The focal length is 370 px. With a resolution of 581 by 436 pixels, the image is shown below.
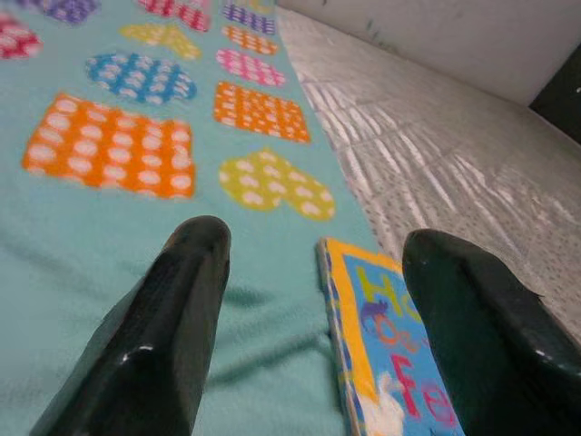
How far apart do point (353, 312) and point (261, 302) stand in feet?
0.228

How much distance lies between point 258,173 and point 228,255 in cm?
30.4

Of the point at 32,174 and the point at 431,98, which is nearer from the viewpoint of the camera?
the point at 32,174

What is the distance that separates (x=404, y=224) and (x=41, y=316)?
0.363m

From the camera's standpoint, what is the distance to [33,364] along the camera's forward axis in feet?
0.588

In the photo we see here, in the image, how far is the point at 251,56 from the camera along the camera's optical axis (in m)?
0.699

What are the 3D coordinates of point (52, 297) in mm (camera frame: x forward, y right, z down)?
(209, -139, 46)

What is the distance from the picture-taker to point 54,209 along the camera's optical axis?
26.0 cm

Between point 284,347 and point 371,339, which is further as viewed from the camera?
point 371,339

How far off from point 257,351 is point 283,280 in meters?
0.072

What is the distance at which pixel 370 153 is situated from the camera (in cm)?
56.5

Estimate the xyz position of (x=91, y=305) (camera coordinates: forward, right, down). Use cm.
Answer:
(21.2, -11.8, 5.1)

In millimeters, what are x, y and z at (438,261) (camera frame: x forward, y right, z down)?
(85, 33, 10)

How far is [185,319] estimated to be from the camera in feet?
0.210

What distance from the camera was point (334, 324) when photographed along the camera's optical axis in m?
0.257

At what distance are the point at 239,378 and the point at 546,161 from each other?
1104 mm

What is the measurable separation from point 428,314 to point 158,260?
0.064 metres

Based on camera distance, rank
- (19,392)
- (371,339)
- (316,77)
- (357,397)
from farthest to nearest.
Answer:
(316,77)
(371,339)
(357,397)
(19,392)

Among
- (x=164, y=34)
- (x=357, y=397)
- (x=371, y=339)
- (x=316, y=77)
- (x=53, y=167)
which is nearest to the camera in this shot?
(x=357, y=397)

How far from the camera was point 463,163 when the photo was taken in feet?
2.339

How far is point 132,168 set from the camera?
328mm

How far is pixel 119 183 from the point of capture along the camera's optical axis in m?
0.306

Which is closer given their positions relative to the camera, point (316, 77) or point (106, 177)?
point (106, 177)
